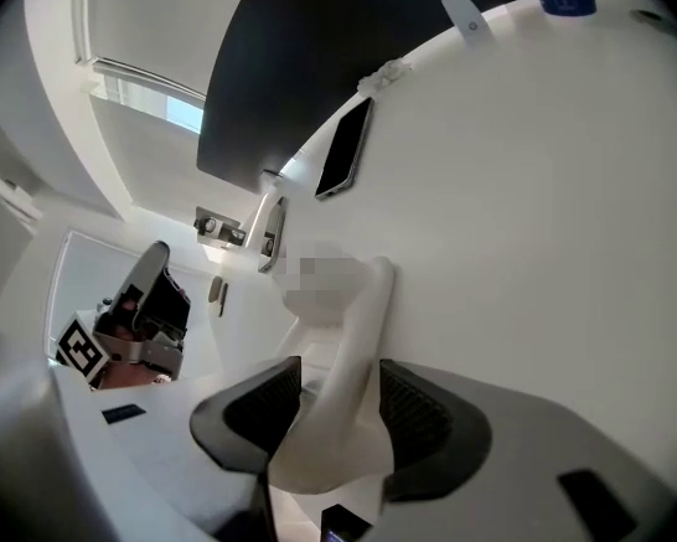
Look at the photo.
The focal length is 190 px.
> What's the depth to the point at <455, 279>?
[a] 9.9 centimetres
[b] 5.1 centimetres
[a] 9.9 centimetres
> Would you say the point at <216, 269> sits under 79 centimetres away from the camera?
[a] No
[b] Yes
[a] No
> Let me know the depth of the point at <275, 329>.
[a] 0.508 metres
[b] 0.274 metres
[b] 0.274 metres
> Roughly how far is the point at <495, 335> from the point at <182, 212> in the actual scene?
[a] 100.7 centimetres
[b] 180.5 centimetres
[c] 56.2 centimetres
[b] 180.5 centimetres
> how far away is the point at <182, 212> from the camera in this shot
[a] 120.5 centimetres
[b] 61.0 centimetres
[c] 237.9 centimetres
[a] 120.5 centimetres
